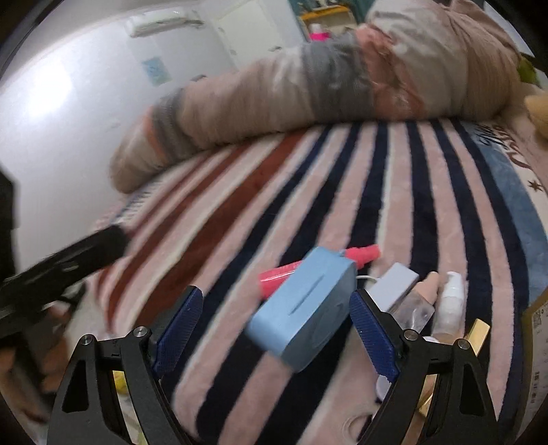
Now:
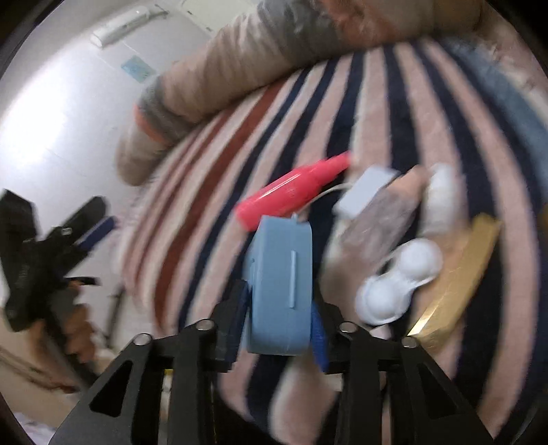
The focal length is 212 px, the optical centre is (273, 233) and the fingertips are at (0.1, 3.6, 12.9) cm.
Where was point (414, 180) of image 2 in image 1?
[433, 285]
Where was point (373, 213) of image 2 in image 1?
[401, 313]
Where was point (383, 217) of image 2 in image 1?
[408, 318]
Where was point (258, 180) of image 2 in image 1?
[275, 245]
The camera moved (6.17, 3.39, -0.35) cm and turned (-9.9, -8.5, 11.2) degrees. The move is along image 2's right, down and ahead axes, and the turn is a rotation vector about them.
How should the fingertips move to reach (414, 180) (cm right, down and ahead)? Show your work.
Match in image 1: (433, 285)
Lens distortion: too large to triangulate
Depth ≈ 13.4 cm
Right of the camera ≈ 10.9 cm
Down from the camera ≈ -4.1 cm
From the fingertips = (right, down, depth) - fingertips = (10.9, -4.1, 13.4) - (0.1, 3.6, 12.9) = (10.8, -7.7, 0.5) cm
Between the fingers? no
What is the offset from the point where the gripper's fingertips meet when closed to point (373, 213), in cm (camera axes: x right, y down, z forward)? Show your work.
Match in image 1: (401, 313)
Lens distortion: too large to triangulate
Depth ≈ 13.5 cm
Right of the camera ≈ 7.0 cm
Down from the camera ≈ -1.4 cm
From the fingertips = (right, down, depth) - fingertips = (7.0, -1.4, 13.5) - (0.1, 3.6, 12.9) = (6.9, -5.0, 0.6) cm
Between the fingers? no
